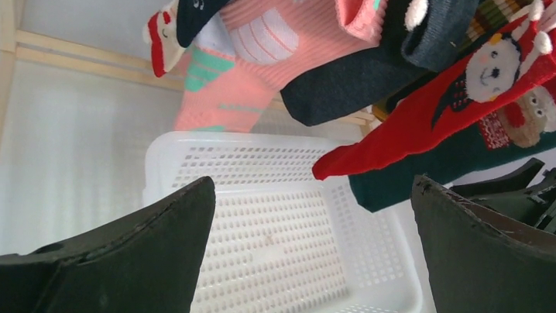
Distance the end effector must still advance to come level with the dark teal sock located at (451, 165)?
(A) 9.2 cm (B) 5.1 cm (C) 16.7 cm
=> A
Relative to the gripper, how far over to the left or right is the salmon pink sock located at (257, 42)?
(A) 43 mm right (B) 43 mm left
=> B
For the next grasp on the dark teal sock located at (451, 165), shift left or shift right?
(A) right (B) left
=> A
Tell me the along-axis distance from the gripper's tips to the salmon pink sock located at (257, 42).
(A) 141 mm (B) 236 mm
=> A
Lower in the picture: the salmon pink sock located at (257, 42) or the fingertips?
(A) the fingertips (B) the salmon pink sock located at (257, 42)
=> A
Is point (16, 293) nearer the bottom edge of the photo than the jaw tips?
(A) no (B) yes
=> B
